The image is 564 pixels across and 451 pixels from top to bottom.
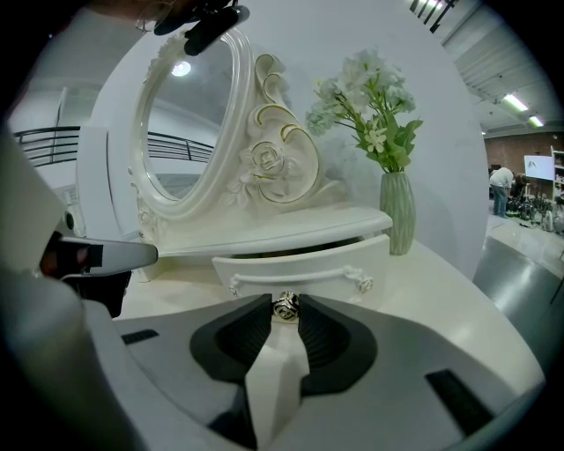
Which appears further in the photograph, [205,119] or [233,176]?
[205,119]

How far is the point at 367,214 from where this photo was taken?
4.39 inches

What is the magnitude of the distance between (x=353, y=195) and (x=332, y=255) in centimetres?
19.7

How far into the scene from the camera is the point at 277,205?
238 millimetres

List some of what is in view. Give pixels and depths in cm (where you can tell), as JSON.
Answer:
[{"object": "drawer", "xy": [304, 263], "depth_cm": 9.9}, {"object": "small metal rose knob", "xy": [284, 304], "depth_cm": 10.0}, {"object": "mirror", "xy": [186, 133]}, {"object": "shelf", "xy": [282, 232]}]

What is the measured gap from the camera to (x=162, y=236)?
1.164ft

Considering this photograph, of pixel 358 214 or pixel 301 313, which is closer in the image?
pixel 301 313

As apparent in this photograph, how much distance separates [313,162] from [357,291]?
0.620ft

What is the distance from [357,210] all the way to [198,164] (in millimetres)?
4914

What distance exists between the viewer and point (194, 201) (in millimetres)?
265

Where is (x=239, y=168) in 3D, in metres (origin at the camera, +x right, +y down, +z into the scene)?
(-0.090, -0.115, 0.239)

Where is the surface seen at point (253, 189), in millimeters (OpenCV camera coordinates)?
(-60, -71, 241)

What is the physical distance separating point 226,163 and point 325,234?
0.755 feet

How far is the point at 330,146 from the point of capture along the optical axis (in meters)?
0.237

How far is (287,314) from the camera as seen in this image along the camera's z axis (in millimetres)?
99

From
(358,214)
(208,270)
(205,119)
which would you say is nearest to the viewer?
(358,214)

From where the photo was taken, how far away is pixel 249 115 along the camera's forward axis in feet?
0.633

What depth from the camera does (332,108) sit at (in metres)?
0.112
